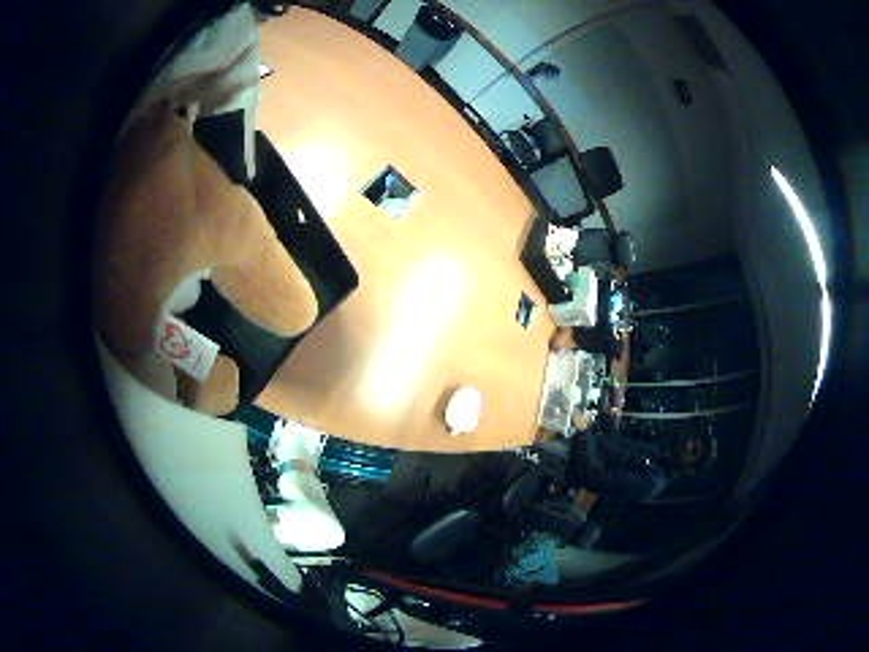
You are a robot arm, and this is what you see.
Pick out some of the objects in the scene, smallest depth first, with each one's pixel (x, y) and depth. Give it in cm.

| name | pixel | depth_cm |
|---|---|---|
| white round object | [463, 411] | 53.1 |
| black office chair | [604, 177] | 86.2 |
| black office chair | [593, 245] | 189.2 |
| black office chair | [539, 142] | 213.7 |

